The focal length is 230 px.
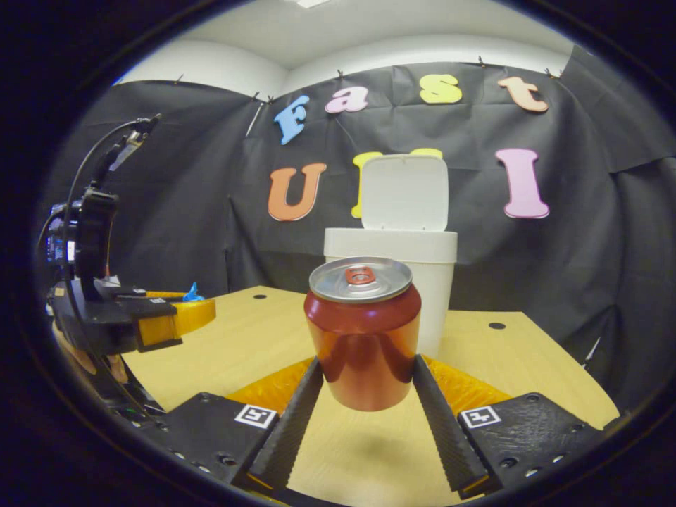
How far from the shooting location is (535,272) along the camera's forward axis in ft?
1.73

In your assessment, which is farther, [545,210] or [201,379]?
[545,210]

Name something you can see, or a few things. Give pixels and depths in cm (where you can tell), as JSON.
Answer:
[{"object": "blue paper", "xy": [193, 291]}, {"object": "desktop", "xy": [256, 338], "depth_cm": 50.9}]

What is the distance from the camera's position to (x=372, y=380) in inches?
4.17

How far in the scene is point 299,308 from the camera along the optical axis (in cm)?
74.9

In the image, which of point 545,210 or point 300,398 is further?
point 545,210

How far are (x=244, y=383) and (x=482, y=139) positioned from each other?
3.445 ft

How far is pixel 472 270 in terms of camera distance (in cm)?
63.7

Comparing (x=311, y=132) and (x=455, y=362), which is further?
(x=311, y=132)

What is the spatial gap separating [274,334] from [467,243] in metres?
0.65

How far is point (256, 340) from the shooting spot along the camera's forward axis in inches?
19.49

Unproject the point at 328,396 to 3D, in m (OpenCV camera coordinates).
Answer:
(-0.026, 0.264, 0.298)

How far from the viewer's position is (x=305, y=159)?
3.112 ft

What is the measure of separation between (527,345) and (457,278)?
0.35 m

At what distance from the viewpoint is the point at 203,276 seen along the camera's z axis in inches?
39.52

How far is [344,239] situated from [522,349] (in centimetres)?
49.8

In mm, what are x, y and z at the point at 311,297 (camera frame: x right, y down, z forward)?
(-14, 25, 113)

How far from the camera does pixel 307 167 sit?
3.093 ft
